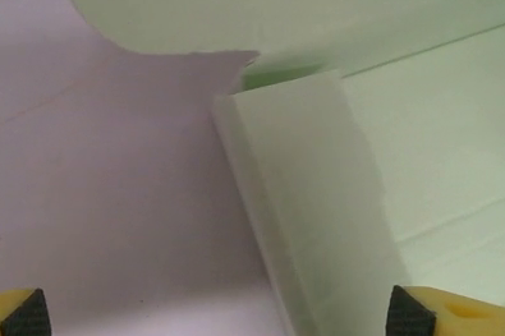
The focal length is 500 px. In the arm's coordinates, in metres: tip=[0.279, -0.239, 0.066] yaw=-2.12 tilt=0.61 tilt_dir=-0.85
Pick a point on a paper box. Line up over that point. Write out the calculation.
Paper box: pixel (481, 165)
Where the gripper would land: (182, 271)
Gap right in the picture ≈ 0.099 m
Gap up in the picture ≈ 0.030 m
Picture right, in the arm's axes = (cos(yaw), sin(yaw)) = (cos(-2.12), sin(-2.12)) = (-0.522, -0.853)
Picture up, in the arm's axes = (-sin(yaw), cos(yaw)) = (0.853, -0.522)
Move = gap right · picture right + gap up · picture up = 0.099 · (-0.522, -0.853) + 0.030 · (0.853, -0.522) = (-0.026, -0.100) m
Target = tip + move = (0.279, -0.239) + (-0.026, -0.100) = (0.253, -0.339) m
Length of the move = √((-0.026)² + (-0.100)²) = 0.103 m
Lined up to begin with (within 0.02 m)? 0.103 ≥ 0.02, so no
